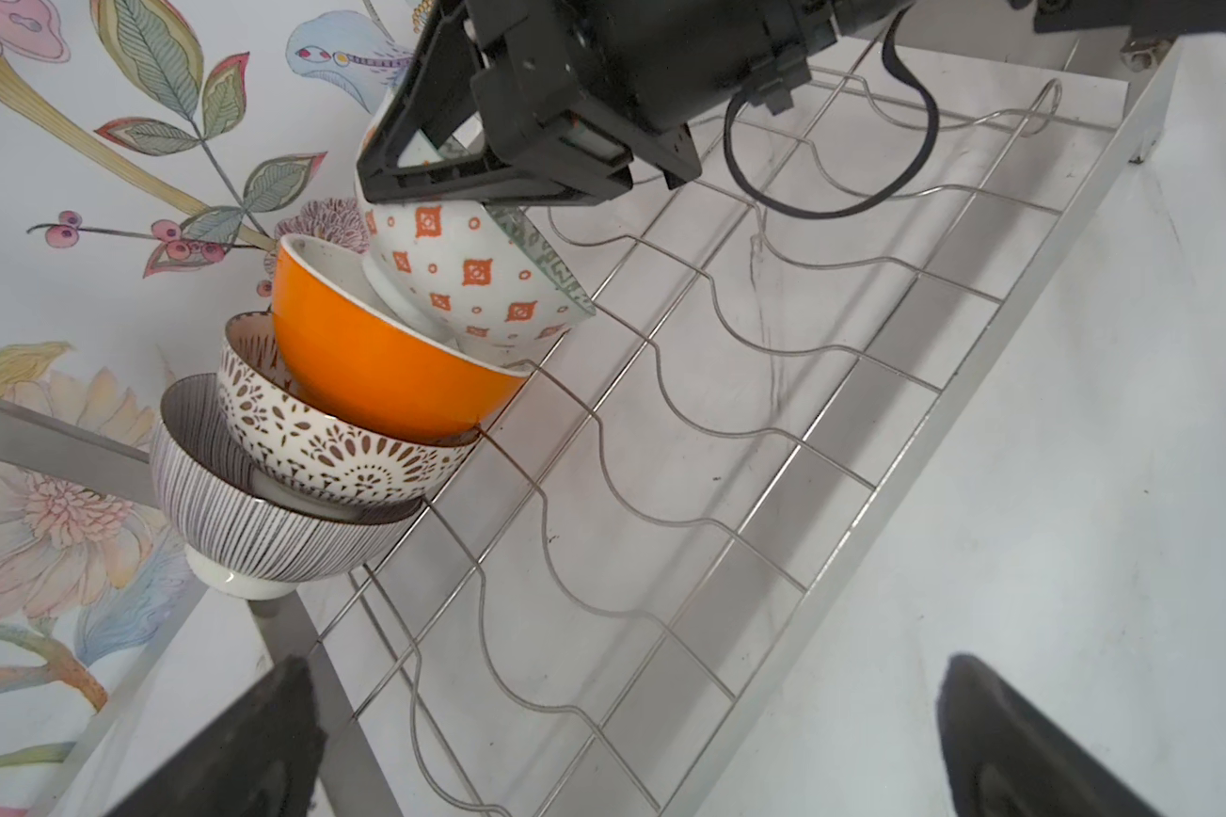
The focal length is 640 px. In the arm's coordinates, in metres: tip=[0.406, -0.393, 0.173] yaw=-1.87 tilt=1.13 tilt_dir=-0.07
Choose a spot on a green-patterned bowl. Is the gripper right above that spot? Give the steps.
Green-patterned bowl: pixel (468, 276)
Spot straight below the gripper: (828, 758)
Offset right in the picture ~ -0.080 m
Offset up in the picture ~ 0.134 m
Picture right, in the arm's axes = (cos(yaw), sin(yaw)) = (cos(-1.87), sin(-1.87)) = (-0.295, -0.956)
Picture up, in the arm's axes = (-sin(yaw), cos(yaw)) = (0.956, -0.295)
Move = offset right * picture right + offset up * picture up = -0.080 * (-0.295, -0.956) + 0.134 * (0.956, -0.295) = (0.152, 0.037) m
New position = tip + move = (0.406, -0.393) + (0.152, 0.037) = (0.558, -0.356) m
Length of the move = sqrt(0.152**2 + 0.037**2) = 0.156 m
Lined up (within 0.02 m)? 0.156 >= 0.02, so no
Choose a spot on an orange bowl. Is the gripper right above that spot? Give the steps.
Orange bowl: pixel (372, 372)
Spot straight below the gripper: (828, 758)
Offset right in the picture ~ -0.128 m
Offset up in the picture ~ 0.114 m
Picture right, in the arm's axes = (cos(yaw), sin(yaw)) = (cos(-1.87), sin(-1.87)) = (-0.295, -0.956)
Picture up, in the arm's axes = (-sin(yaw), cos(yaw)) = (0.956, -0.295)
Move = offset right * picture right + offset up * picture up = -0.128 * (-0.295, -0.956) + 0.114 * (0.956, -0.295) = (0.147, 0.089) m
New position = tip + move = (0.406, -0.393) + (0.147, 0.089) = (0.553, -0.304) m
Length of the move = sqrt(0.147**2 + 0.089**2) = 0.172 m
Lined up (within 0.02 m)? 0.172 >= 0.02, so no
